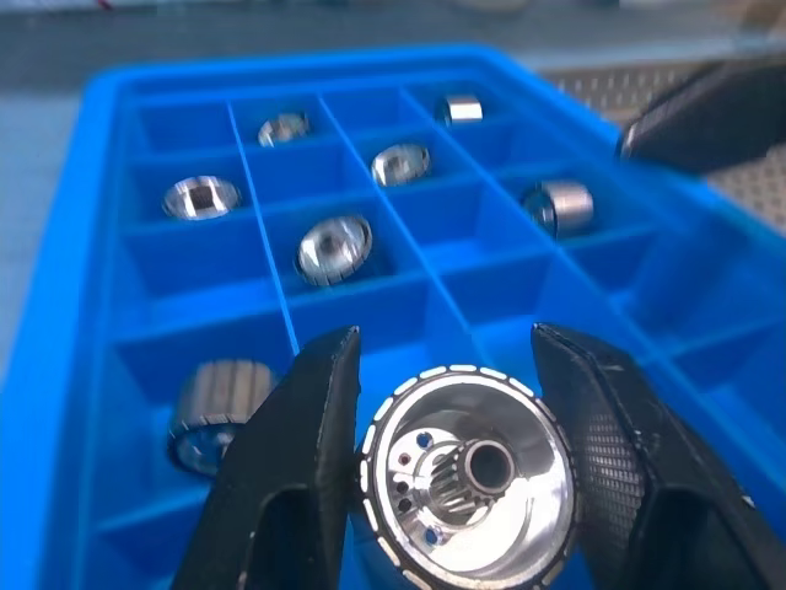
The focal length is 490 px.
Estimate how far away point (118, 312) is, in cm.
15.8
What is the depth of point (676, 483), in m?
0.060
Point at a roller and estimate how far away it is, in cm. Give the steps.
Pixel: (467, 486)
Edges: (359, 477), (572, 477)
Size in pixels = 572 − 359 = 213 px
Actual size ≈ 3.8 cm
Depth = focal length × actual size / size in pixels = 490 × 3.8 / 213 = 8.7 cm
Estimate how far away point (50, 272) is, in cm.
13.8
